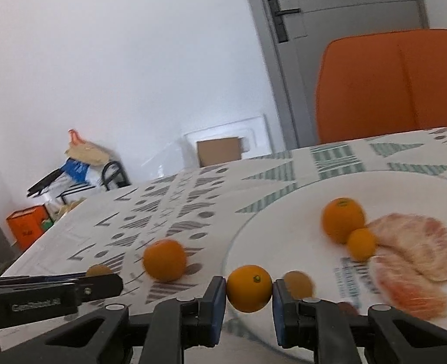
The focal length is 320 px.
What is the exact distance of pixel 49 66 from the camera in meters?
1.791

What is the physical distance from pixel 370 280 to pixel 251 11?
156.3 cm

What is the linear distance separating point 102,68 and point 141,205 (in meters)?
1.569

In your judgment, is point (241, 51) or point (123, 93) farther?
point (123, 93)

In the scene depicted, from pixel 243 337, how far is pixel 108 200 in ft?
1.392

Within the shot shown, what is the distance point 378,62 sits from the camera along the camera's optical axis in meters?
0.642

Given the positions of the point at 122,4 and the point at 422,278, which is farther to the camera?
the point at 122,4

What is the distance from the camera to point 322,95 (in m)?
0.640

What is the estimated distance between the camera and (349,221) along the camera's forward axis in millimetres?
240

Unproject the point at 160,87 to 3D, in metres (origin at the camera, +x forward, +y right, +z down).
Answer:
(1.732, -0.355, -0.523)

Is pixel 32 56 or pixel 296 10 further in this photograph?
pixel 32 56

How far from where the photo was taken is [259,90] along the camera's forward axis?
64.24 inches

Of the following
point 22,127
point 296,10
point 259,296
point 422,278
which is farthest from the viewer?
point 22,127

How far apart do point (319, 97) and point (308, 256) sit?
47.6cm

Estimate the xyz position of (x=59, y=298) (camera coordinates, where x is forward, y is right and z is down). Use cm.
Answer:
(16.2, -9.6, 6.4)

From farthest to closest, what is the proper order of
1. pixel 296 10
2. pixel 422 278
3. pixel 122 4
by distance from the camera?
pixel 122 4 > pixel 296 10 > pixel 422 278

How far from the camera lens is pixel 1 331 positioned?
275 mm

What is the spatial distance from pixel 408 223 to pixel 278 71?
147.7 cm

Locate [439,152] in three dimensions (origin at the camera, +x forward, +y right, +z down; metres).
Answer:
(0.349, 0.273, -0.044)

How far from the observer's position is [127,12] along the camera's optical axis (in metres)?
1.582

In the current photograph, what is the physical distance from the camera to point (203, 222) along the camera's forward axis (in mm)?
362

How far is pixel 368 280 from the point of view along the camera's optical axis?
0.206 metres

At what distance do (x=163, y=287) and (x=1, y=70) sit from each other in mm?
2415
